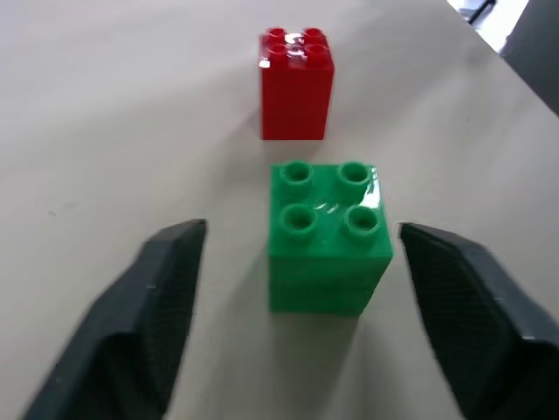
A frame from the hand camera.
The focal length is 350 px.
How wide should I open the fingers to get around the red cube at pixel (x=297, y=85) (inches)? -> Around 1.2 inches across.
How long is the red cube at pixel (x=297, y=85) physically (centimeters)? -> Estimated 4.8 centimeters.
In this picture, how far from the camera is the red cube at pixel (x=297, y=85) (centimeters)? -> It's 14.8 centimeters away.
